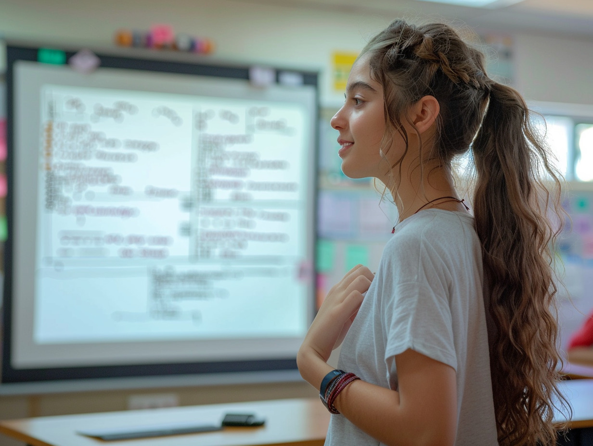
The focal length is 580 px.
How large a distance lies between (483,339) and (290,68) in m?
2.58

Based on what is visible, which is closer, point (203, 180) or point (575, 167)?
point (203, 180)

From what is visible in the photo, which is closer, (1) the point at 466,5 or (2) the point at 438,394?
(2) the point at 438,394

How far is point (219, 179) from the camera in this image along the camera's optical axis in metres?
3.19

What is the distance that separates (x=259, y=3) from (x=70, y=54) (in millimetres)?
1073

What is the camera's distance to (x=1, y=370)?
283 cm

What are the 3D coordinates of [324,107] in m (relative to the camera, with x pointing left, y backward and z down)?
(-0.16, -3.44, -0.69)

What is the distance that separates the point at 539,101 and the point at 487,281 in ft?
10.3

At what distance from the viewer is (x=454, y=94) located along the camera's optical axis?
1.04 m

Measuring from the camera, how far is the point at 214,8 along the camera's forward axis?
319 cm

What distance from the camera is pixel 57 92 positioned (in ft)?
9.54

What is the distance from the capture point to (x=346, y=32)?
3473 mm

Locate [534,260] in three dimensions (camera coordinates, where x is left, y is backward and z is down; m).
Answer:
(-0.42, -1.04, 0.07)

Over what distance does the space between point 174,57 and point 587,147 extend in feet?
9.59

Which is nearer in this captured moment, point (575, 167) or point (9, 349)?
point (9, 349)

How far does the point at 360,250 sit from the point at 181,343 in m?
1.19

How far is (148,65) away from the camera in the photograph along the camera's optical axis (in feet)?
10.1

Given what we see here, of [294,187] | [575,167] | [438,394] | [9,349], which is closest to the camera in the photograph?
[438,394]

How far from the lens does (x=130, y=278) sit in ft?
9.92

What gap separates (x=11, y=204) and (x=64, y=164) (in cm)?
31

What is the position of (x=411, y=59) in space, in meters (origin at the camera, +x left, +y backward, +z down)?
(-0.20, -1.03, -0.29)

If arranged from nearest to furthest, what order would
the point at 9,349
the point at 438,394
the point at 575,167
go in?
the point at 438,394, the point at 9,349, the point at 575,167

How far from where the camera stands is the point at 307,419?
1883 millimetres
